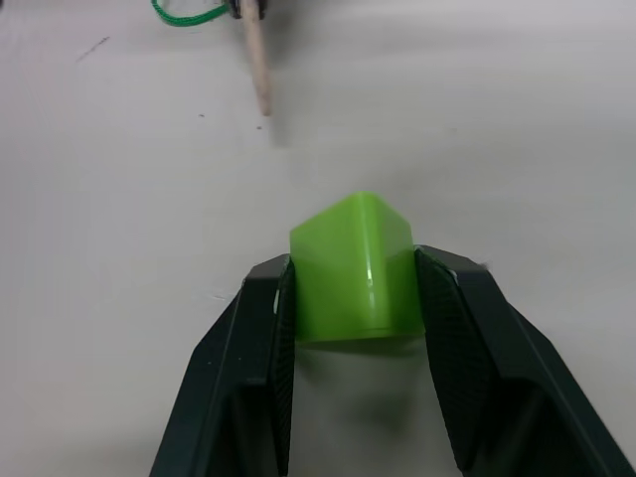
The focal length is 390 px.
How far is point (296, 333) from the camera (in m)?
0.086
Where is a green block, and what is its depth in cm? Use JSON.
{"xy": [352, 250], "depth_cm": 8.1}
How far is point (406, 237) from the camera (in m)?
0.094
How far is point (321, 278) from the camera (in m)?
0.085
